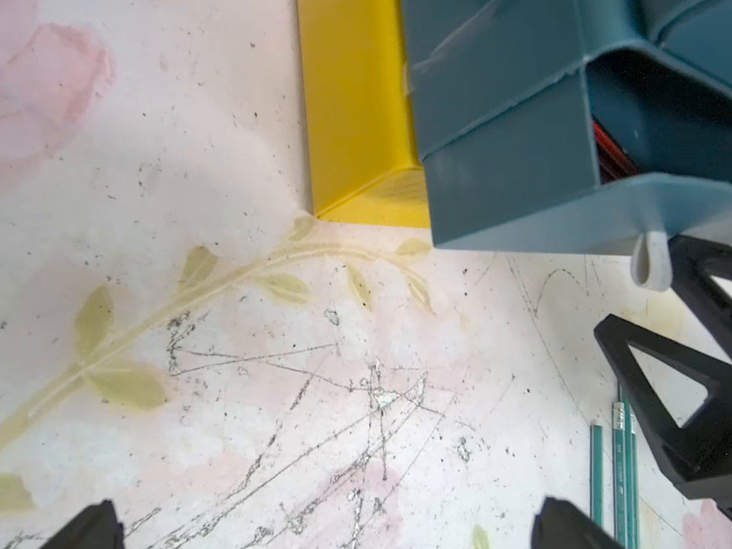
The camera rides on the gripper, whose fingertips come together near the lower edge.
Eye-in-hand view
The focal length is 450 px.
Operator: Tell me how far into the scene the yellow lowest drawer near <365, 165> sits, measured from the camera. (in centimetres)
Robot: 18.8 cm
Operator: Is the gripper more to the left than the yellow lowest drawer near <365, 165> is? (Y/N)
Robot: Y
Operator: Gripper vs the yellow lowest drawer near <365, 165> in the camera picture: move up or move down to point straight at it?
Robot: up
